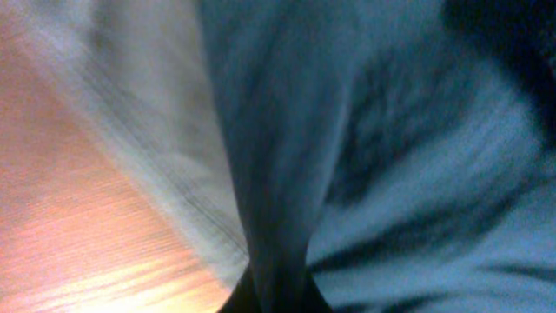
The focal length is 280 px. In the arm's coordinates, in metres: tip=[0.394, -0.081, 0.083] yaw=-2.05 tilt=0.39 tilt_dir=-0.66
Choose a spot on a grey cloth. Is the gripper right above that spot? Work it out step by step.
Grey cloth: at (148, 114)
Where the gripper would land: (266, 203)
Error right in the image ≈ -0.070 m
Error up in the image ≈ 0.055 m
Image right, in the arm's axes = (cos(yaw), sin(yaw)) = (cos(-2.05), sin(-2.05)) = (-0.461, -0.887)
Image up, in the arm's axes = (-sin(yaw), cos(yaw)) = (0.887, -0.461)
Move = error right × image right + error up × image up = -0.070 × (-0.461, -0.887) + 0.055 × (0.887, -0.461) = (0.081, 0.037) m
New position = tip + move = (0.394, -0.081) + (0.081, 0.037) = (0.475, -0.044) m
Distance to move = √(0.081² + 0.037²) = 0.089 m
Lined up (within 0.02 m)? 0.089 ≥ 0.02, so no
